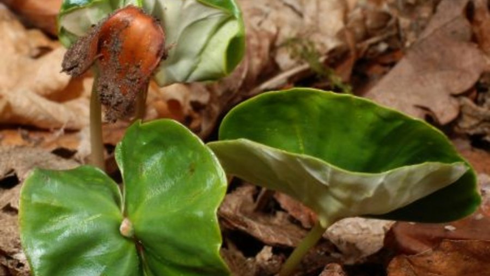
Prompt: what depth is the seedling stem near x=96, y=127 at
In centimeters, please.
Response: The camera is 20 cm from the seedling stem near x=96, y=127.

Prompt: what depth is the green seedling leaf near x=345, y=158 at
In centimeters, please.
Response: The camera is 17 cm from the green seedling leaf near x=345, y=158.

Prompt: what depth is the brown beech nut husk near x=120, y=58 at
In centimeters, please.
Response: The camera is 17 cm from the brown beech nut husk near x=120, y=58.

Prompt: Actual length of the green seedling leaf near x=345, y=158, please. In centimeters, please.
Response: That's around 4 cm.

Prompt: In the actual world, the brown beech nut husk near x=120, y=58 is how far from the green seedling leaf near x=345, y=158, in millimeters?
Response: Estimated: 36 mm.

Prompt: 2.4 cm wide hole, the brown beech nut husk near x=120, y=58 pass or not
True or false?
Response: True.

